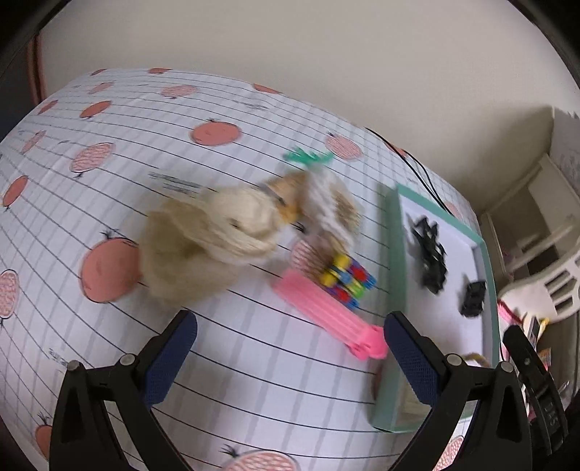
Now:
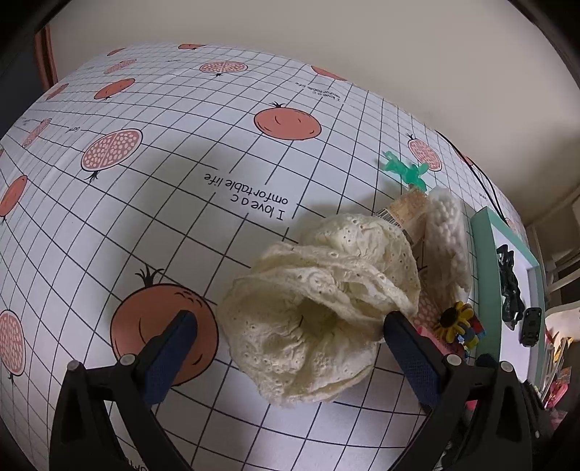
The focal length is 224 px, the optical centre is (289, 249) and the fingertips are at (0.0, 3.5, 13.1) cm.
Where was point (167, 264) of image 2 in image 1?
[120, 226]
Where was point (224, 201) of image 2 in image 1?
[159, 188]
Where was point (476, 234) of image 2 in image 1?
[389, 208]
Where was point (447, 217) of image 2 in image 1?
[315, 183]
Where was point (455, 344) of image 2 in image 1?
[337, 290]
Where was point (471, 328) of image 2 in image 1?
[348, 274]
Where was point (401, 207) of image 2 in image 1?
[282, 181]
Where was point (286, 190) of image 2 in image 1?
[202, 179]
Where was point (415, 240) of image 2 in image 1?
[292, 204]
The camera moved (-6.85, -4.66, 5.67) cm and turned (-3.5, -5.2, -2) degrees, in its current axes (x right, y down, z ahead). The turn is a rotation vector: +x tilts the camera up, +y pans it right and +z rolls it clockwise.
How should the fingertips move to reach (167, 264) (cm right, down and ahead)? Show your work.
Match in image 1: (120, 226)
Lens distortion: too large to triangulate
Depth ~ 12.2 cm
Right of the camera ~ -7.4 cm
Down from the camera ~ 0.9 cm
Offset = (right, down, depth) - fingertips = (-7.4, 0.9, 12.2) - (0.0, 3.5, 13.1) = (-7.4, -2.6, -0.9) cm
Between the fingers? no
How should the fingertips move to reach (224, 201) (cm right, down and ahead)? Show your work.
Match in image 1: (159, 188)
Lens distortion: too large to triangulate
Depth ~ 14.7 cm
Right of the camera ~ -4.5 cm
Down from the camera ~ -3.3 cm
Offset = (right, down, depth) - fingertips = (-4.5, -3.3, 14.7) - (0.0, 3.5, 13.1) = (-4.5, -6.8, 1.6) cm
Between the fingers? no
